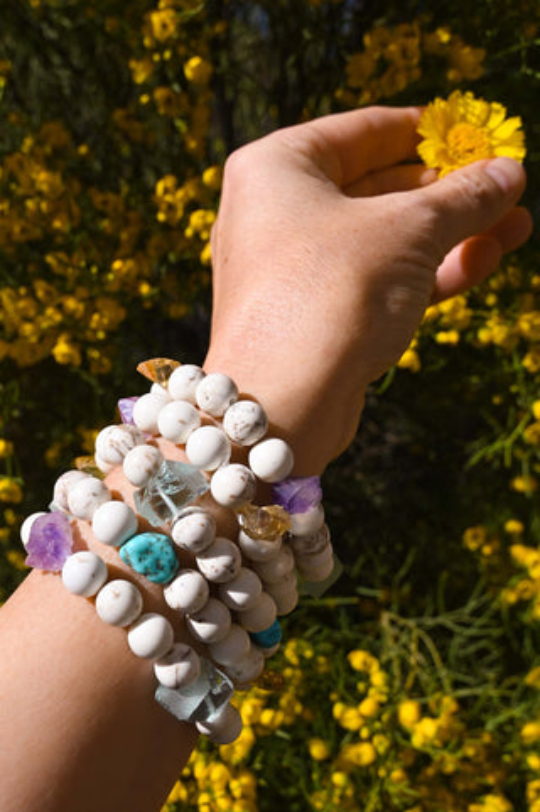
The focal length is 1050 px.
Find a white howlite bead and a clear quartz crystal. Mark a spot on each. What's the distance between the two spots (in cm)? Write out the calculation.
White howlite bead: at (113, 524), depth ≈ 24.4 cm
Clear quartz crystal: at (198, 696), depth ≈ 24.7 cm
Gap in the image plane ≈ 4.5 cm
Depth gap = 24.7 - 24.4 = 0.3 cm
Straight-line distance = √(gap in the image plane² + depth gap²) = √(4.5² + 0.3²) = 4.5 cm
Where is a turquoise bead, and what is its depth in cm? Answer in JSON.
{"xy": [151, 556], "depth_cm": 24.4}
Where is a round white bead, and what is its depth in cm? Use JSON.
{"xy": [210, 622], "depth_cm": 24.9}
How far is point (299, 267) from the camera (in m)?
0.313
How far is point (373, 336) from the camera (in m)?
0.317
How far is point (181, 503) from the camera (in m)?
0.252
